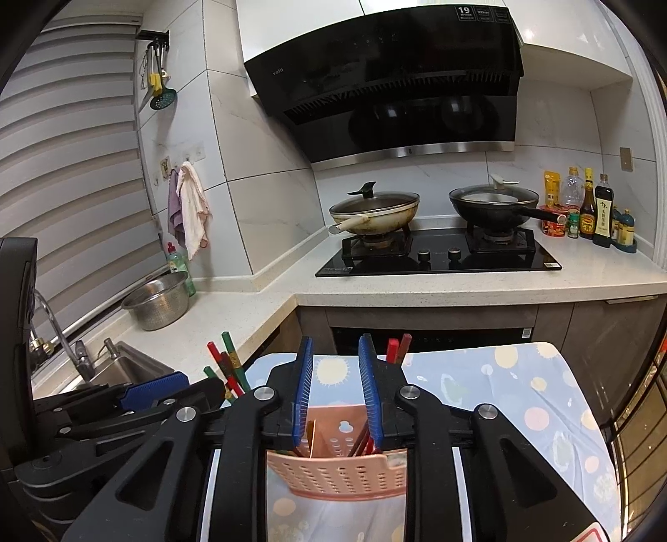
the spot at [144, 133] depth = 706 mm.
distance from the spot at [441, 80] to the holder at [337, 473] = 964 mm.
nearer to lens (the spot at [296, 345] / the holder at [337, 473]) = The holder at [337, 473].
which nearer the spot at [287, 360] vs the spot at [519, 395] = The spot at [519, 395].
dist the spot at [394, 115] to the spot at [289, 232] = 609 mm.
the spot at [289, 232] z-depth = 979 mm.
true distance the spot at [144, 133] to the spot at [287, 360] = 1036 mm.
Euclidean the spot at [296, 345]–the spot at [519, 395] = 607 mm.
